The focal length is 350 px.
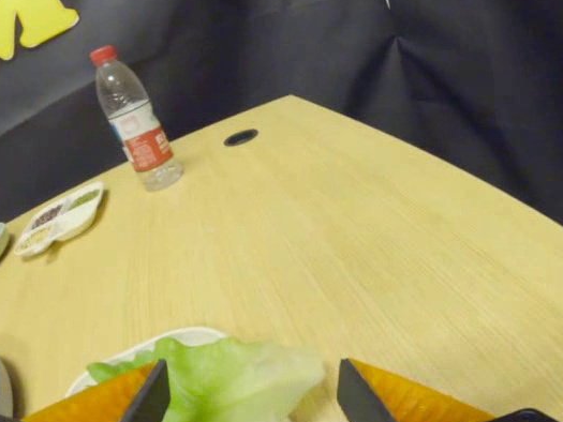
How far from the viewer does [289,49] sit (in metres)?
0.744

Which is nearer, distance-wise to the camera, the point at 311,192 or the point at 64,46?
the point at 311,192

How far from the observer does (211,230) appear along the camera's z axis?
1.074 ft

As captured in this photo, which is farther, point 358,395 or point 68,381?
point 68,381

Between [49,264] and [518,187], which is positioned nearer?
[49,264]

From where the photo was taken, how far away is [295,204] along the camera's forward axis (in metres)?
0.323

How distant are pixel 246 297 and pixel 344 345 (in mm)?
86

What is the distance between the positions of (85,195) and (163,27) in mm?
464

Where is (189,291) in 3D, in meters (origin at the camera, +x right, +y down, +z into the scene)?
(-0.072, 0.073, 0.259)

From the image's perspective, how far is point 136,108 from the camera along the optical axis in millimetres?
405

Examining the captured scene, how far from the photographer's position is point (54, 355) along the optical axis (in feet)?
0.742

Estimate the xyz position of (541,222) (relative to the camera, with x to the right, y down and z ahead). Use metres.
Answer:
(0.191, 0.009, 0.199)

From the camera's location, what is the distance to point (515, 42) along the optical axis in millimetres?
436

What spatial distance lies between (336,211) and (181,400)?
0.207 m

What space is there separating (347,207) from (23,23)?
839mm

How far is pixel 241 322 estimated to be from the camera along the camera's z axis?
0.216 m

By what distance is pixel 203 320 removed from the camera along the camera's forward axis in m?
0.227
